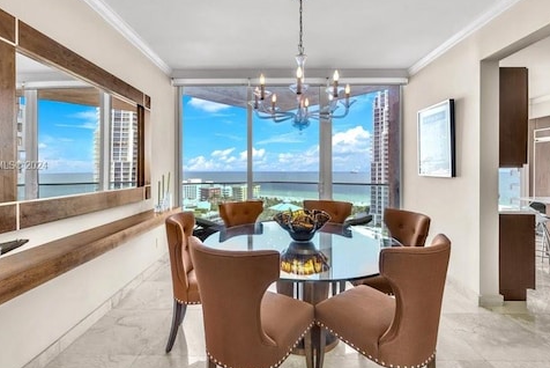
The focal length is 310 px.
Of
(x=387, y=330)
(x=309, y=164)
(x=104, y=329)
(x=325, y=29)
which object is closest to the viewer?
(x=387, y=330)

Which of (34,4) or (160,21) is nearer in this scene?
(34,4)

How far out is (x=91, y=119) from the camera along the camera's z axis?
99.6 inches

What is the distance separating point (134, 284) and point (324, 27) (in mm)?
3292

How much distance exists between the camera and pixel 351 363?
2196 millimetres

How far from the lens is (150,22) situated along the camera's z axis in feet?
9.54

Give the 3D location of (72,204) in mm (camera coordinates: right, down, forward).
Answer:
(-1474, 140, 2266)

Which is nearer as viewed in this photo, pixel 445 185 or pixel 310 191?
pixel 445 185

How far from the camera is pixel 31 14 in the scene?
188 cm

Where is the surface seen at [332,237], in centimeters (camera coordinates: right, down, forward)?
(47, 43, 260)

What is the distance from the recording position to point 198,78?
4400 mm

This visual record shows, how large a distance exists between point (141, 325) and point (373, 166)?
3.71 metres

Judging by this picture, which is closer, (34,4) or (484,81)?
(34,4)

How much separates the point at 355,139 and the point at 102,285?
373cm

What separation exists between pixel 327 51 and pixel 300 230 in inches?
95.6

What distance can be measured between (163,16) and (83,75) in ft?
3.14

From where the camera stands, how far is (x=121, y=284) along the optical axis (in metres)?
3.11

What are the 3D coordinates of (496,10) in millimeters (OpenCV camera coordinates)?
(1914, -1502, 2655)

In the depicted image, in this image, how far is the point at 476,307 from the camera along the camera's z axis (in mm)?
3045

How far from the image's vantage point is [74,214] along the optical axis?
2.29 meters

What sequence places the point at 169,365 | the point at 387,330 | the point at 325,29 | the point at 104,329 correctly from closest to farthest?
1. the point at 387,330
2. the point at 169,365
3. the point at 104,329
4. the point at 325,29

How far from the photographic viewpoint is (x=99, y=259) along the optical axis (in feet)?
8.96

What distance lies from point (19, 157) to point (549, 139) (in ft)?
25.4
